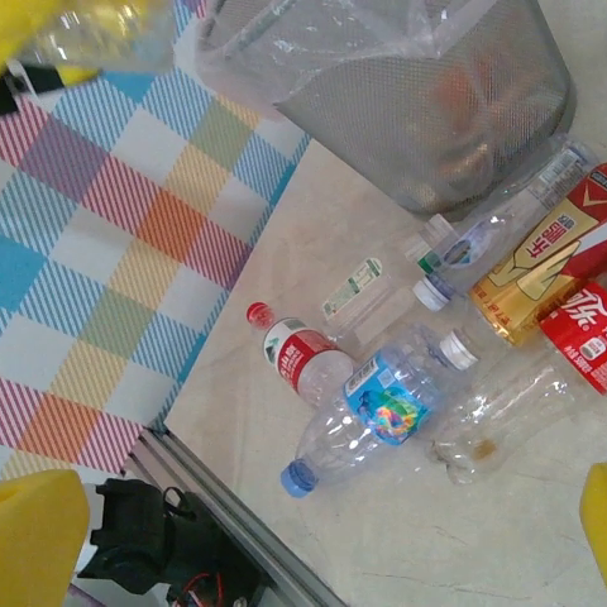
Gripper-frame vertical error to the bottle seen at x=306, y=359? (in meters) Down: 0.190 meters
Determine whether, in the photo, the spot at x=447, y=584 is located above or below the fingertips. Below
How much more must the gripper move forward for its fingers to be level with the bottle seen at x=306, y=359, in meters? 0.346 meters
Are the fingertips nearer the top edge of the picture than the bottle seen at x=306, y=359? No
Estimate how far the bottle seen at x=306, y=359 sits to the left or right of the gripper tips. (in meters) Left: 0.020 meters
